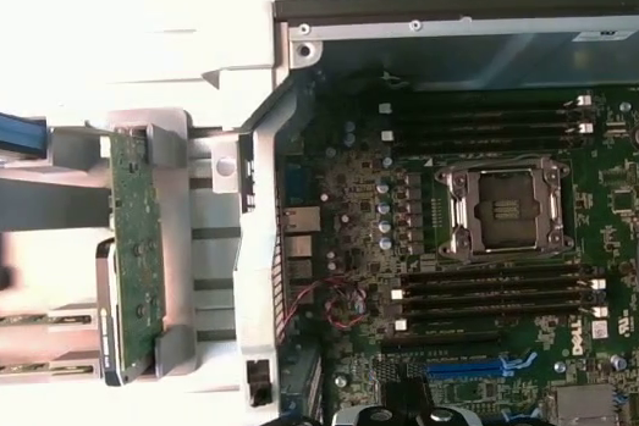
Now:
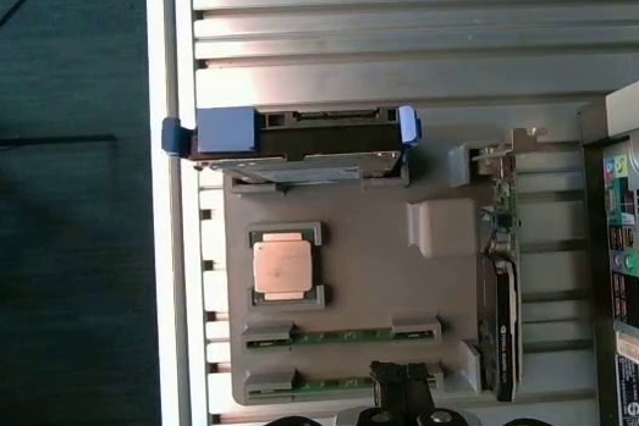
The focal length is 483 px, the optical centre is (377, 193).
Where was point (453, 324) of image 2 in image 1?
hidden
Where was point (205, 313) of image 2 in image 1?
out of view
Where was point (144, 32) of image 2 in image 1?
hidden
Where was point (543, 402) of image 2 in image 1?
[229, 390]
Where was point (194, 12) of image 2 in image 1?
out of view
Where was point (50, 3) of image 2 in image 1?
out of view
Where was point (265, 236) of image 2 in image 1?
out of view
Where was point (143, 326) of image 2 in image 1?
hidden
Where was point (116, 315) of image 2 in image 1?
hidden
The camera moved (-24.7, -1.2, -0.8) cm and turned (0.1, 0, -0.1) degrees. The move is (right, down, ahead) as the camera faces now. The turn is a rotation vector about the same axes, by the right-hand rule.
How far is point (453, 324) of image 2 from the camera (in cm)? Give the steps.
In image 1: hidden, so can't triangulate
Depth ~ 37.0 cm
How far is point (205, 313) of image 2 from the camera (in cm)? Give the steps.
In image 1: out of view, so can't triangulate
Depth ~ 37.7 cm
